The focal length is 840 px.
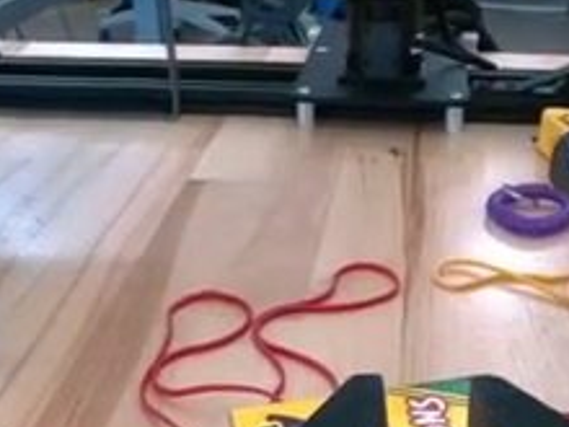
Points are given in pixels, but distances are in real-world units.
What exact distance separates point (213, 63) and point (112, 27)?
216.9 centimetres

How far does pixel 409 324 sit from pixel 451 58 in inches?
12.97

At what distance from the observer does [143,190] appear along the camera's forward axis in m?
0.522

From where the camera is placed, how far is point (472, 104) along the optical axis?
0.602 meters

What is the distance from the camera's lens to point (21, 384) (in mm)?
351

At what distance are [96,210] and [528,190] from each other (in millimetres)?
252

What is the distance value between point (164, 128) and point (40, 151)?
0.283ft

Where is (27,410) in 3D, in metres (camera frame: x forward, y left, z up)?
(0.336, 0.101, -0.078)

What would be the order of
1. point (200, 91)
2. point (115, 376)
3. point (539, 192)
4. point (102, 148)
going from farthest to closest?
point (200, 91) → point (102, 148) → point (539, 192) → point (115, 376)

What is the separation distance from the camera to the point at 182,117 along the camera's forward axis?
635 mm

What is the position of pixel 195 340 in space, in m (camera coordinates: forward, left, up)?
(0.374, 0.039, -0.057)

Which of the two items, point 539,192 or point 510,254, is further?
point 539,192

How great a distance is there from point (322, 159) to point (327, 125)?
61mm

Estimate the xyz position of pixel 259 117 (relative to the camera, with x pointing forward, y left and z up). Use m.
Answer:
(0.630, 0.017, 0.069)

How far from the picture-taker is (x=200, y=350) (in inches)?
14.41

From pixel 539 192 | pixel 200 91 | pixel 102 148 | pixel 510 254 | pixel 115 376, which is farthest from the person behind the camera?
pixel 200 91

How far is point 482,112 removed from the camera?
1.983 ft

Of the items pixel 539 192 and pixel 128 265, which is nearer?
pixel 128 265

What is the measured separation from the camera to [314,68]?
0.644m

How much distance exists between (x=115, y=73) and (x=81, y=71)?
0.029 m

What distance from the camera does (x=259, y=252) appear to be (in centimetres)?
44.5

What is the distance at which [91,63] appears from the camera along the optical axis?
27.18 inches

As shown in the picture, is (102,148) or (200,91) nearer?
(102,148)
